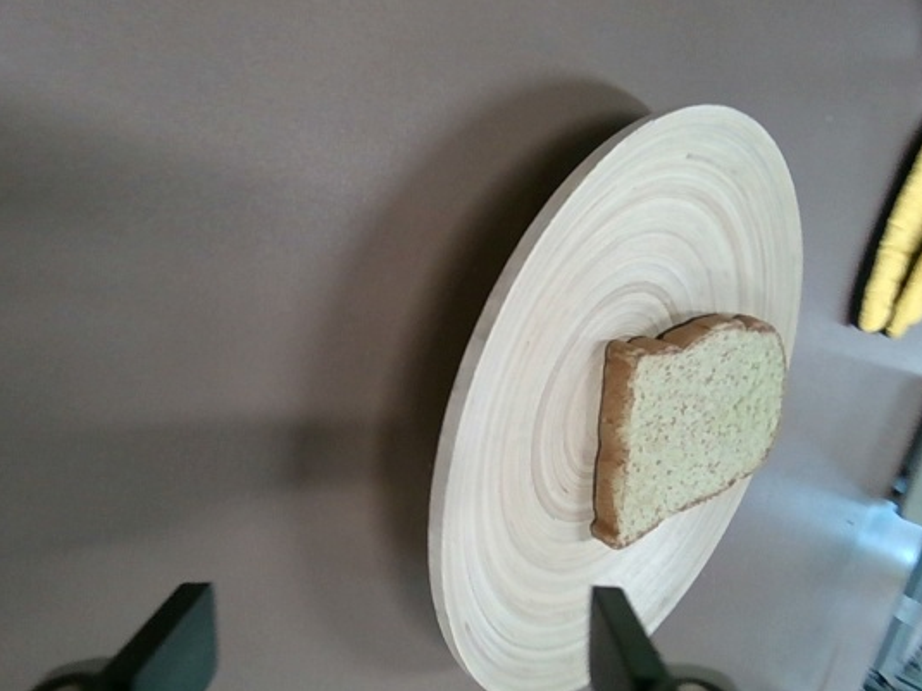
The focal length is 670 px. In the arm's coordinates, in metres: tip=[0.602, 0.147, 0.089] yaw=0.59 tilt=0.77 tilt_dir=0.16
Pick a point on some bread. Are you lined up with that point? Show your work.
Bread: pixel (691, 395)
Where the gripper would land, going straight down: (231, 484)
Gap right in the image ≈ 0.248 m
Gap up in the image ≈ -0.030 m, after correcting for the viewing angle (in raw pixels, the point is above the landing spot)
Image right, in the arm's axes = (cos(yaw), sin(yaw)) = (cos(0.59), sin(0.59)) = (0.831, 0.556)
Image up, in the arm's axes = (-sin(yaw), cos(yaw)) = (-0.556, 0.831)
Move = gap right * image right + gap up * image up = 0.248 * (0.831, 0.556) + (-0.030) * (-0.556, 0.831) = (0.223, 0.113) m
New position = tip + move = (0.602, 0.147) + (0.223, 0.113) = (0.825, 0.260) m
Length of the move = sqrt(0.223^2 + 0.113^2) = 0.250 m
Lined up (within 0.02 m)? 0.250 >= 0.02, so no
